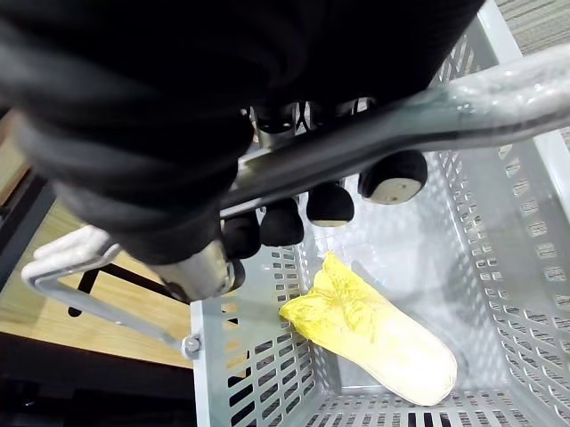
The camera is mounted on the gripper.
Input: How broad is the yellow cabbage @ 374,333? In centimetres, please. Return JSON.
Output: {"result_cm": 7}
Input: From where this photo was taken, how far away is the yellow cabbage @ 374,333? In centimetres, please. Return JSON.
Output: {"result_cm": 29}
